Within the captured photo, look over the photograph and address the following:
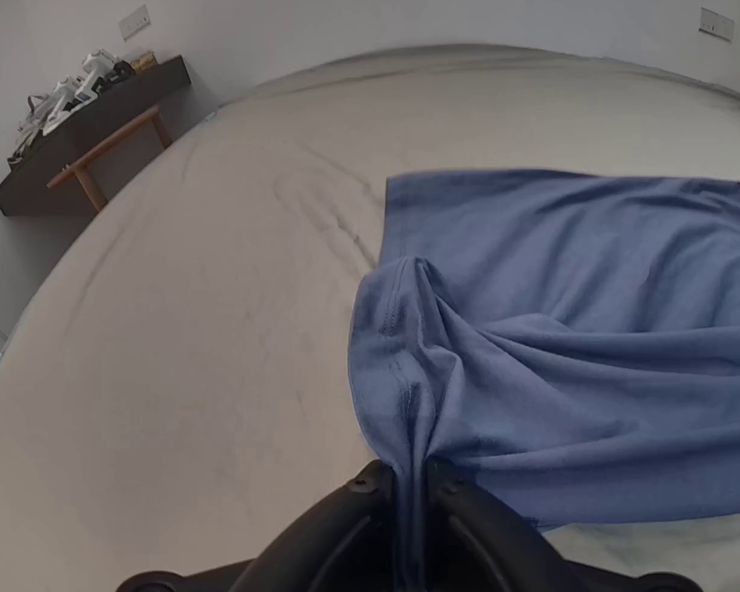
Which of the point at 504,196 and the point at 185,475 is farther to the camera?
the point at 504,196

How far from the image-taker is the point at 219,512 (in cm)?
16.4

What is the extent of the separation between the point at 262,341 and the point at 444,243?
158 mm

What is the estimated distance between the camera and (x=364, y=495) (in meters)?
0.080

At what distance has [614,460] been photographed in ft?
0.356

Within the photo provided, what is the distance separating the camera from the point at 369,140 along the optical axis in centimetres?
45.7

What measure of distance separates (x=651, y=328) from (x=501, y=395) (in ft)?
0.396

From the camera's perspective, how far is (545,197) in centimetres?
27.2

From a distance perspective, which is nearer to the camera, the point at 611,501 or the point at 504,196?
the point at 611,501

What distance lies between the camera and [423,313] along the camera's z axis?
177mm

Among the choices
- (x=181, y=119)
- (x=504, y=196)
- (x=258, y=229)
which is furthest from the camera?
(x=181, y=119)

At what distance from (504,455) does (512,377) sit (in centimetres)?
4.0

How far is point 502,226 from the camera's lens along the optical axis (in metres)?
0.257

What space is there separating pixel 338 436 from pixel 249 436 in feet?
0.193

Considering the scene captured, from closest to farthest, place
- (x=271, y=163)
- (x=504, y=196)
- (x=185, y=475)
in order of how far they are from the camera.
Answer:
(x=185, y=475) → (x=504, y=196) → (x=271, y=163)

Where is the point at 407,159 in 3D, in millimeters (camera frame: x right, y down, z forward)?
(42, -165, 391)

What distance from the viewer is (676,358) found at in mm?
134

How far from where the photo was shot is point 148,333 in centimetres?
28.3

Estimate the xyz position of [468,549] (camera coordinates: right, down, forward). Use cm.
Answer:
(2.1, 5.7, 6.1)

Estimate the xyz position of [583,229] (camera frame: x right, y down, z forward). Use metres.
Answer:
(0.174, -0.057, 0.242)

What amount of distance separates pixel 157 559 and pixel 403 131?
1.767ft

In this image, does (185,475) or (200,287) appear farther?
(200,287)

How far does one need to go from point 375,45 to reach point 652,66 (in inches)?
39.02
